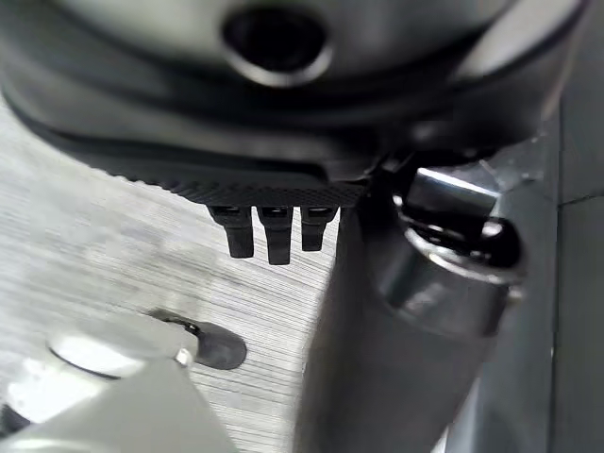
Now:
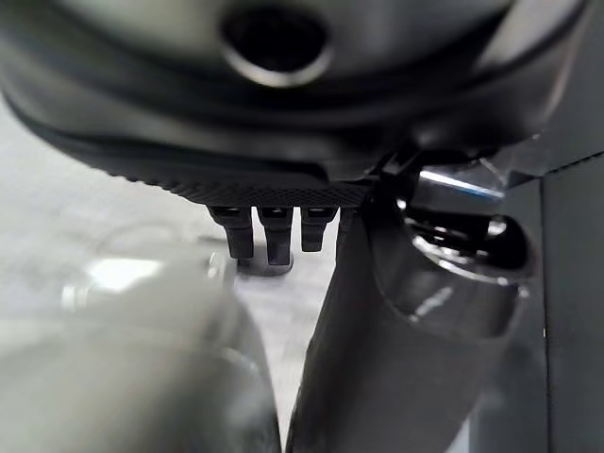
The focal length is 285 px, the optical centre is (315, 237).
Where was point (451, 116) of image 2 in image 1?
on the gripper
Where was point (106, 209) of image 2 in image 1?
hidden
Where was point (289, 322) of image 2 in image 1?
[307, 292]
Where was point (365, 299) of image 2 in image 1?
on the gripper
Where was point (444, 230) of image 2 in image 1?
on the gripper
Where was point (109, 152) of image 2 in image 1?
on the gripper
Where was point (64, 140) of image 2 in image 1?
on the gripper
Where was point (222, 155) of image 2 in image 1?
on the gripper
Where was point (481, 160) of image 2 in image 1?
on the gripper
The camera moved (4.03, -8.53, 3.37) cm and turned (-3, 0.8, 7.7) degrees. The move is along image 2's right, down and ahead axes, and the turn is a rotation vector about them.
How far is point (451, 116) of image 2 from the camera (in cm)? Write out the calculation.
Match in image 1: it moves with the camera, so can't triangulate
Depth: about 5.4 cm
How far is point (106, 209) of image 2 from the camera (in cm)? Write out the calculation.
Match in image 1: hidden, so can't triangulate
Depth: about 54.2 cm
